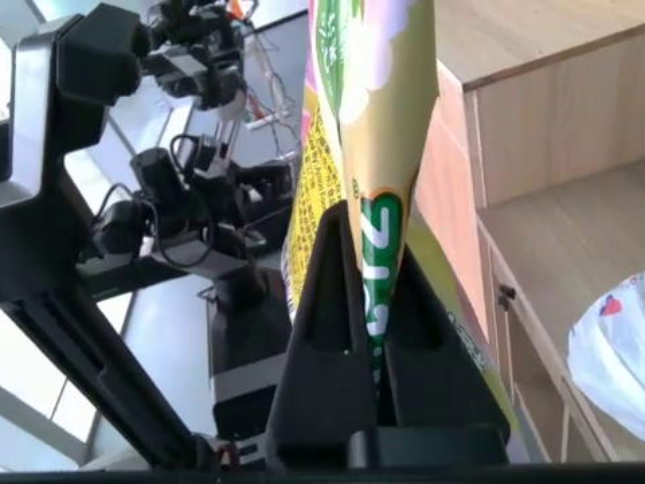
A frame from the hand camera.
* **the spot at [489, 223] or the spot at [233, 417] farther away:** the spot at [489, 223]
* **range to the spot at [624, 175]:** 31.4 inches
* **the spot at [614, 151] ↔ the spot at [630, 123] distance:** 2.2 inches
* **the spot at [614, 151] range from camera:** 31.5 inches
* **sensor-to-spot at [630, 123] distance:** 30.0 inches
